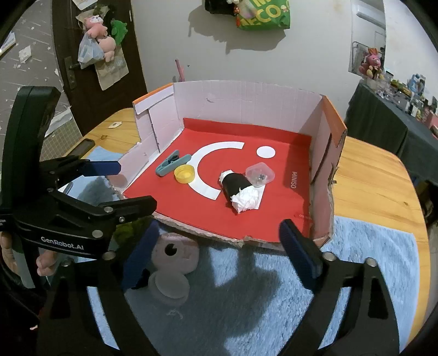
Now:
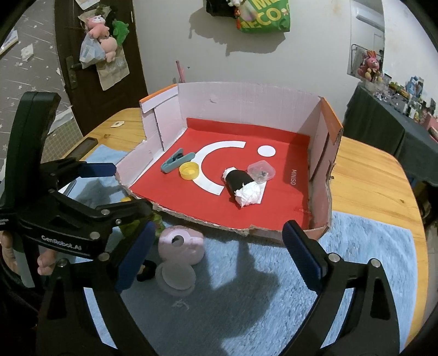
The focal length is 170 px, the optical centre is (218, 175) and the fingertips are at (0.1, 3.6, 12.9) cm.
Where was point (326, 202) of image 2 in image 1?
[328, 208]
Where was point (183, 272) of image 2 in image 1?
[177, 281]
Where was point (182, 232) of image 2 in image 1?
[175, 240]
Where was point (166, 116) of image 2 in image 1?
[162, 116]
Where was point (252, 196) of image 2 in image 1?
[249, 201]
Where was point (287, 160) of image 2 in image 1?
[287, 162]
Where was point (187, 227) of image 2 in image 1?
[181, 235]
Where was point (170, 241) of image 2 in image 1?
[164, 250]
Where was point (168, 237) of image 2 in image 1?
[162, 245]
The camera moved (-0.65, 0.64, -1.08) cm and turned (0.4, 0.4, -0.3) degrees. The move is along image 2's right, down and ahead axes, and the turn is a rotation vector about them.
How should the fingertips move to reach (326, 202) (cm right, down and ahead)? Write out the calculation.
In image 1: (328, 208)
Lens distortion: too large to triangulate
Depth by eye ≈ 14.6 cm
Right of the camera ≈ 11.0 cm
Down from the camera ≈ 2.7 cm
Offset = (right, down, depth) - fingertips = (11.0, 2.7, 14.6) - (0.1, 3.6, 12.9) = (10.9, -0.9, 1.7) cm
Would the fingertips close on that exact spot? no
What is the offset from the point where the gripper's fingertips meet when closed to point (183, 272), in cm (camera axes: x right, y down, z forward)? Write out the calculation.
In image 1: (177, 281)
Lens distortion: too large to triangulate
Depth by eye ≈ 15.0 cm
Right of the camera ≈ -3.5 cm
Down from the camera ≈ 9.8 cm
Offset = (right, down, depth) - fingertips = (-3.5, 9.8, 15.0) - (0.1, 3.6, 12.9) = (-3.6, 6.2, 2.1) cm
Would the fingertips close on that exact spot? no
